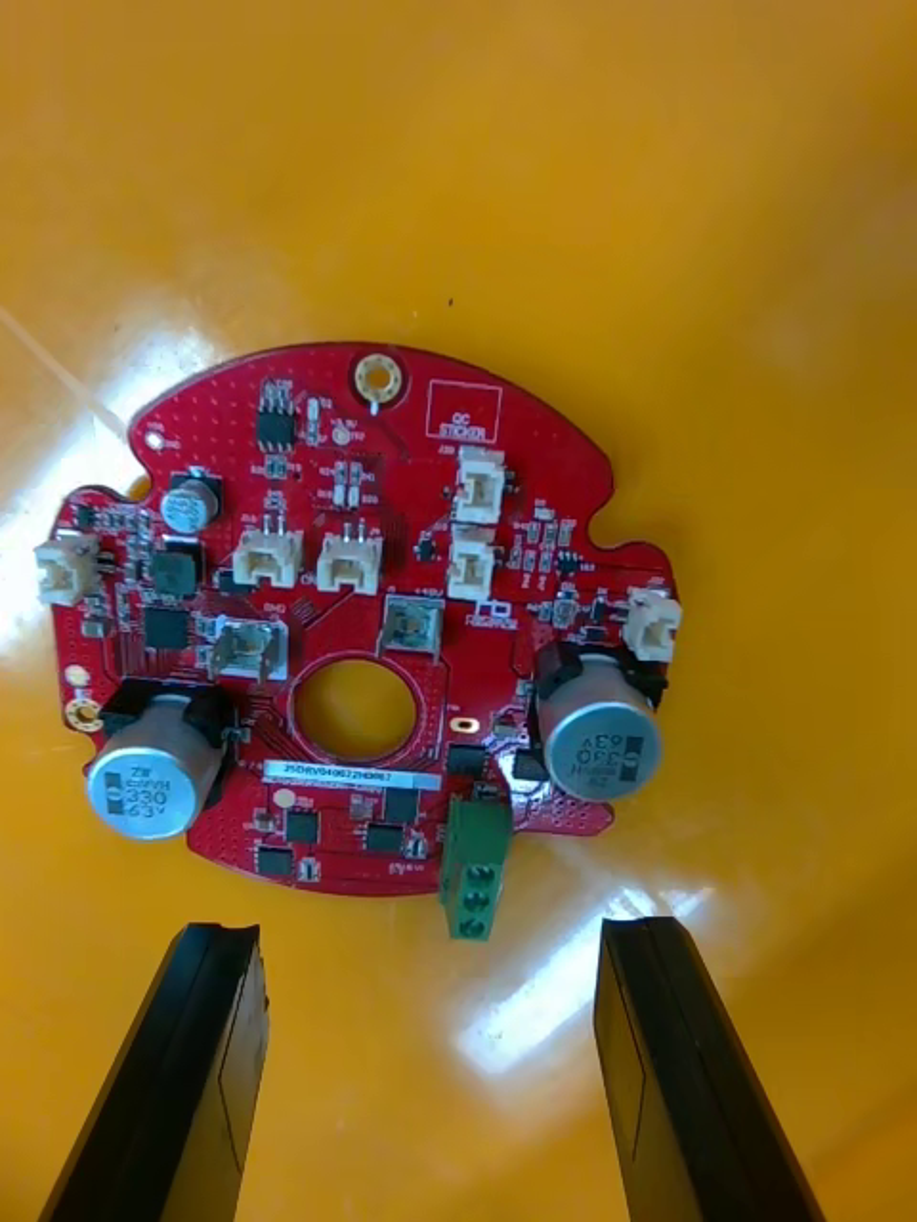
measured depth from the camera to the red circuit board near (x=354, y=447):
10.0 centimeters.
